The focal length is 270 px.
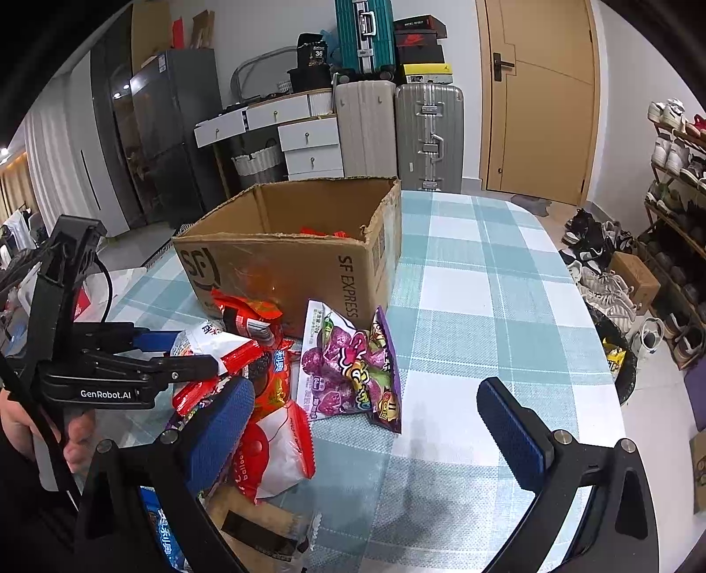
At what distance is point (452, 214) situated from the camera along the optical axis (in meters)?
0.428

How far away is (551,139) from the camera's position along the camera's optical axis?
1347 millimetres

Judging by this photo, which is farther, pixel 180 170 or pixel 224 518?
pixel 180 170

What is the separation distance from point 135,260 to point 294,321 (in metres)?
2.274

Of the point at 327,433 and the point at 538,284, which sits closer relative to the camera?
the point at 327,433

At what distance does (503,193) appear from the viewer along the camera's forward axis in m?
1.727

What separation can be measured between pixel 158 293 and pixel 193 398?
27.9 cm

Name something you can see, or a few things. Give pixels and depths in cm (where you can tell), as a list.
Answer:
- purple gummy bag [349, 366]: 17.3 cm
- table [486, 273]: 30.4 cm
- floor [668, 396]
- door [538, 97]

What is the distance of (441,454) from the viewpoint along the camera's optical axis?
16.2 centimetres

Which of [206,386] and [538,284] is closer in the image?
[206,386]

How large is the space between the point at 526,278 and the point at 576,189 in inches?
83.93

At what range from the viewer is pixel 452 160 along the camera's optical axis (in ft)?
4.047

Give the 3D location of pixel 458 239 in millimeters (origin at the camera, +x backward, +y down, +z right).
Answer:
(-364, -93, 132)

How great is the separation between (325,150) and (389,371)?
1.505 m

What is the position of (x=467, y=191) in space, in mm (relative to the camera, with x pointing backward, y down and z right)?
(-1734, -820, 734)

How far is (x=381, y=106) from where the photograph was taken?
110.9 centimetres

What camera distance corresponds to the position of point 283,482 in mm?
133

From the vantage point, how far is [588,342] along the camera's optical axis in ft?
0.693
